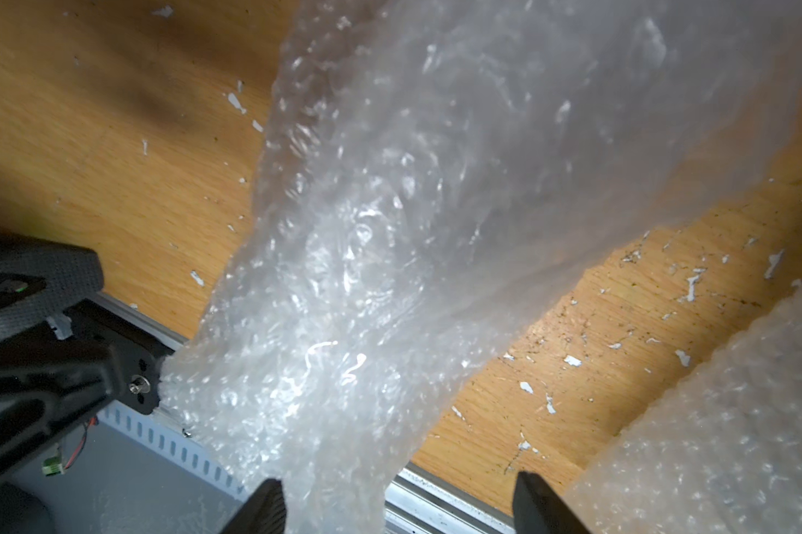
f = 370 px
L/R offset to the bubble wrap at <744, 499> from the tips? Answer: Approximately 12.1 centimeters right.
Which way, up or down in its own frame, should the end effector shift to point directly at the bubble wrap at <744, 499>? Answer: Shift down.
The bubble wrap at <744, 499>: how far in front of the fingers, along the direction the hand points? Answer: 2.1 centimeters.
